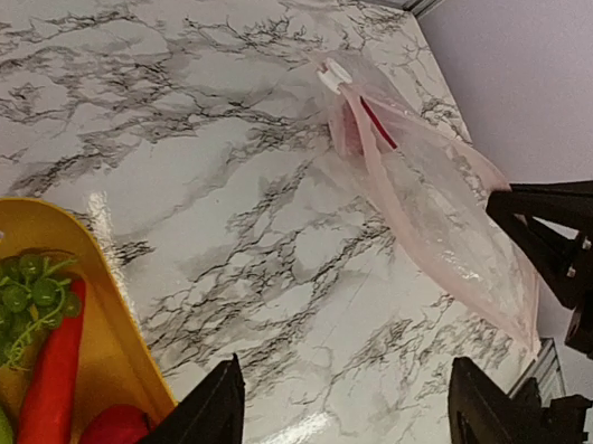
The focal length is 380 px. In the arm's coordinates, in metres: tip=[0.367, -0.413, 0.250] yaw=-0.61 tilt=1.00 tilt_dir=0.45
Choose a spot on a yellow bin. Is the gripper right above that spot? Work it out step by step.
Yellow bin: at (119, 371)
Spot straight below the gripper: (168, 339)
Error right in the picture ≈ -0.043 m
Error up in the picture ≈ -0.030 m
Picture right, in the arm's axes = (cos(yaw), sin(yaw)) = (cos(-0.61), sin(-0.61)) = (0.820, -0.573)
Picture up, in the arm's axes = (-sin(yaw), cos(yaw)) = (0.573, 0.820)
Move = error right · picture right + error up · picture up = -0.043 · (0.820, -0.573) + (-0.030) · (0.573, 0.820) = (-0.052, 0.000) m
Goal = tip + move = (0.367, -0.413) + (-0.052, 0.000) = (0.315, -0.413) m
Distance to move = √((-0.052)² + 0.000²) = 0.052 m
Lined up (within 0.02 m)? 0.052 ≥ 0.02, so no
